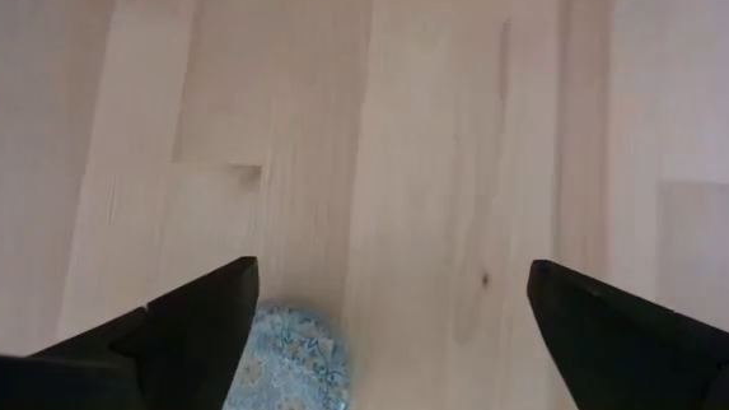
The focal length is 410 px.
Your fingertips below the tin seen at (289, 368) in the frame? No
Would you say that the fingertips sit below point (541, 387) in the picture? No
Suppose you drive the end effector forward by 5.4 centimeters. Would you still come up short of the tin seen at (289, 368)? No
